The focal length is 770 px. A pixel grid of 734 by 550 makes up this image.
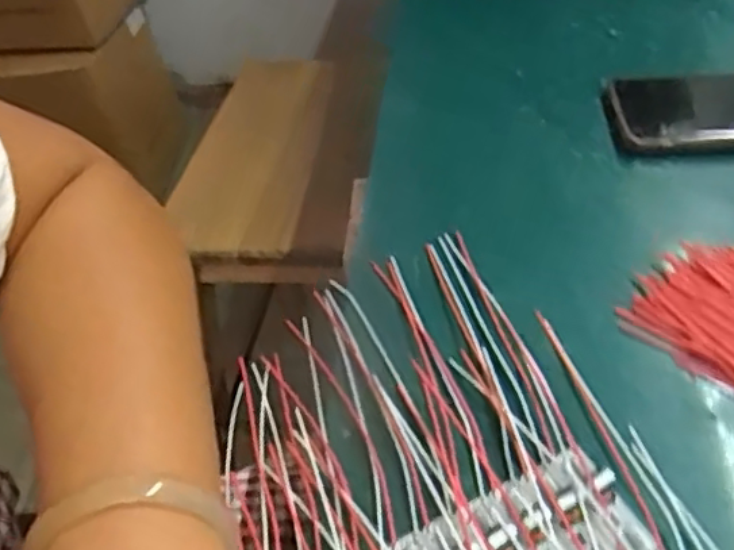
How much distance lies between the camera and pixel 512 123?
0.471 m

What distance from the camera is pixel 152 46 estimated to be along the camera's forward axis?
1601 mm

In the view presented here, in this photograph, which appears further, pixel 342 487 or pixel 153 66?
pixel 153 66

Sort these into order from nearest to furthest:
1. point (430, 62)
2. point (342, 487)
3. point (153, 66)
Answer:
point (342, 487) → point (430, 62) → point (153, 66)

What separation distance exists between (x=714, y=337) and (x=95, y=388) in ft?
0.851

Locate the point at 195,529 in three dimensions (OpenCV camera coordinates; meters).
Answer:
(-0.049, 0.074, 0.230)

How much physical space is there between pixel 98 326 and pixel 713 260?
284 mm

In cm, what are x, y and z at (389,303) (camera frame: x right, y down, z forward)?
(1.2, 1.4, 38.5)

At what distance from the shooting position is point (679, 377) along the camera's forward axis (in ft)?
1.096

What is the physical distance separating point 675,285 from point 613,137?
0.131 metres

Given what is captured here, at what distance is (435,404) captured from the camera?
0.339 meters

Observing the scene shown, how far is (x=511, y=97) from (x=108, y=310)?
11.89 inches

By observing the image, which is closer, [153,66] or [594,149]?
[594,149]

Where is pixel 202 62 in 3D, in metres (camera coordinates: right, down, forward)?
(-0.364, -0.475, 1.771)

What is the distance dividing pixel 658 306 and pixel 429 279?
11.4cm

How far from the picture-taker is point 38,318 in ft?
0.926

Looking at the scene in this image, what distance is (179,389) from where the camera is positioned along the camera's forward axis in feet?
0.947

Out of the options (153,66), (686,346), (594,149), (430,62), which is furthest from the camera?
(153,66)

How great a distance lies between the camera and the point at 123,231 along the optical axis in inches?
12.96

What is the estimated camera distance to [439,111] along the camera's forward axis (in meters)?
0.499

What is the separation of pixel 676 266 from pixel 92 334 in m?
0.270

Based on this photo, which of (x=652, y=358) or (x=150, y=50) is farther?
(x=150, y=50)

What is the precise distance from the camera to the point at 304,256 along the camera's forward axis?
2.483ft
